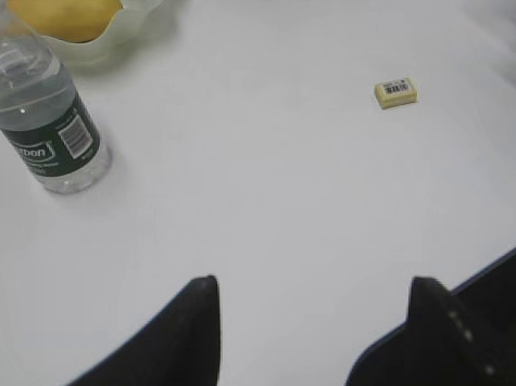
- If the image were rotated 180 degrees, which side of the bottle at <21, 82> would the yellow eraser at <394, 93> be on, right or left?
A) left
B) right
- A
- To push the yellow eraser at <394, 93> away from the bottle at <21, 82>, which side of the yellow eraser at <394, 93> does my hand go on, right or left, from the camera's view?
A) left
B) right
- A
